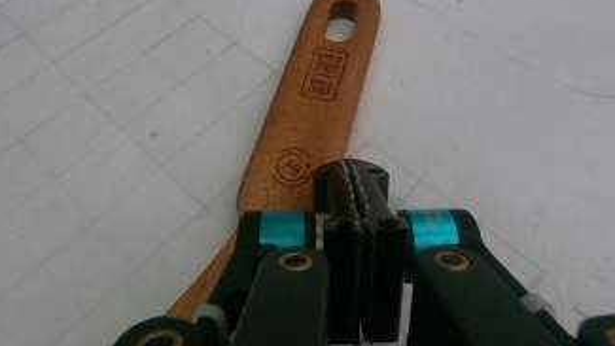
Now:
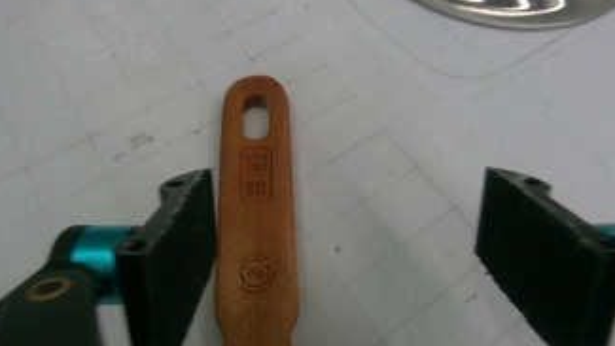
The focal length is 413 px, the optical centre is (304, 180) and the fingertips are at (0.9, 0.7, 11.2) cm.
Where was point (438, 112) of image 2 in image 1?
out of view
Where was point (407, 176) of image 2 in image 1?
[225, 53]
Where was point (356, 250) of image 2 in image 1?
[173, 131]
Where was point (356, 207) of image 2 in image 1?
[172, 90]
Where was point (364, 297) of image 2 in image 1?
[183, 172]
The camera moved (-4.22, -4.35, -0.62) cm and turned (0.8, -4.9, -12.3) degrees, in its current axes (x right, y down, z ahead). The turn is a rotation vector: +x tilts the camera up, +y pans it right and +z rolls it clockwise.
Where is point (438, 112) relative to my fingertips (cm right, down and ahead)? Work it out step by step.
Same point in image 1: out of view, so can't triangulate
Depth: about 16.1 cm
Right of the camera = (x - centre x) * depth / focal length = (438 - 304) * 16.1 / 413 = 5.2 cm
Down from the camera = (y - centre y) * depth / focal length = (112 - 180) * 16.1 / 413 = -2.7 cm
Offset = (right, down, depth) - fingertips = (5.2, -2.7, 16.1) - (0.9, 0.7, 11.2) = (4.3, -3.4, 4.9) cm
Is that point where the fingertips would close? no
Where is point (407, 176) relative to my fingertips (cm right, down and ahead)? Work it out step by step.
Same point in image 1: (225, 53)
Lens distortion: small
Without the rotation = (225, 53) rotated by (-0.8, 4.9, 12.3) degrees = (289, 50)
Disparity in y = 50 - 176 = -126 px
Pixels from centre = 50 - 180 = -130 px
Depth = (focal length * move down - pixels from centre * move ahead) / disparity = (413 * (-4.35) - (-130) * (-0.62)) / (-126) = (-1796.55 - 80.6) / (-126) = -1877.15 / (-126) = 14.9 cm
Right of the camera = (x - centre x) * depth / focal length = (407 - 304) * 14.9 / 413 = 3.7 cm
Down from the camera = (y - centre y) * depth / focal length = (176 - 180) * 14.9 / 413 = -0.1 cm
Offset = (right, down, depth) - fingertips = (3.7, -0.1, 14.9) - (0.9, 0.7, 11.2) = (2.8, -0.8, 3.7) cm
Is that point where the fingertips would close? no
